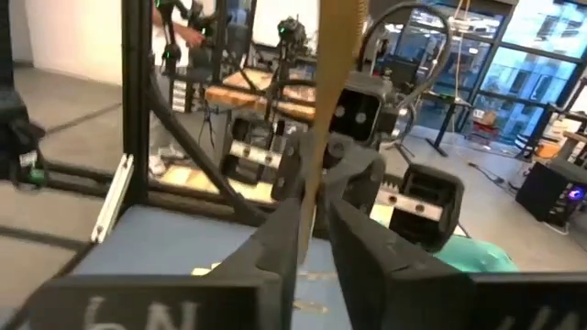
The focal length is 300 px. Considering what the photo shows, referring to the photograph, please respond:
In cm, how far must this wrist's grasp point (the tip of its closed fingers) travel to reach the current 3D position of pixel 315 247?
49.1

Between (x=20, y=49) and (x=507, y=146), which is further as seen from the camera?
(x=507, y=146)

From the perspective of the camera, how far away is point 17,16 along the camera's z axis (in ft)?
12.488

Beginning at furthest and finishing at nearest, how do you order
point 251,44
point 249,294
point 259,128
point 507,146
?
1. point 507,146
2. point 251,44
3. point 259,128
4. point 249,294

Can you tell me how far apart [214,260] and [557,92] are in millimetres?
5796

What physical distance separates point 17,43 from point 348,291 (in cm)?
556.2

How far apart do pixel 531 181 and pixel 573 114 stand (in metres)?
1.186

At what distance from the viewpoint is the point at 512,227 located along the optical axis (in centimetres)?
267.8

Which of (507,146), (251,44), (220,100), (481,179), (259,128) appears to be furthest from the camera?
(507,146)

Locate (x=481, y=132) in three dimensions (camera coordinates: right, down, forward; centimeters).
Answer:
(308.9, -50.8, 477.4)

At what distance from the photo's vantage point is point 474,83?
4.526 metres

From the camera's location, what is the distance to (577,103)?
3896 millimetres

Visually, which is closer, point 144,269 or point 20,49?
point 144,269

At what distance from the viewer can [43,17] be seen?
380.9 centimetres

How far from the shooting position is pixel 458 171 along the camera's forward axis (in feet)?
12.343

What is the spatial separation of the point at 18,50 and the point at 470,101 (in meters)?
6.519

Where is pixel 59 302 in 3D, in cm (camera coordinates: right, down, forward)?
(-2.6, 1.6, 3.3)

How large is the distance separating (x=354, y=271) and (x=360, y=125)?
0.177 meters

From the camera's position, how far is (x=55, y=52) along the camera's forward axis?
3.984 metres

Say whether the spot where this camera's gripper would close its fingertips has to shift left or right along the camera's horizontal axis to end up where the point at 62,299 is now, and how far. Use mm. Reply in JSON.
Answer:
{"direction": "left", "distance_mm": 36}

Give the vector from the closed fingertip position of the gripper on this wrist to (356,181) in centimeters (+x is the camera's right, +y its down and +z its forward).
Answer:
(3.4, -0.7, 9.3)

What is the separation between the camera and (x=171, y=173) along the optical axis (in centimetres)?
71.3

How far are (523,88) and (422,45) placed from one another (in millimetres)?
1796

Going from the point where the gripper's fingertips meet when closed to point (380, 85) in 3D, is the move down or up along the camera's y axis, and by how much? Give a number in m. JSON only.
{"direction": "up", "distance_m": 0.080}

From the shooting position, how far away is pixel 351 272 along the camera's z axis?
8.3cm

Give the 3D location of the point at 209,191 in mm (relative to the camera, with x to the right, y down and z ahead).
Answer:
(-178, 60, 653)
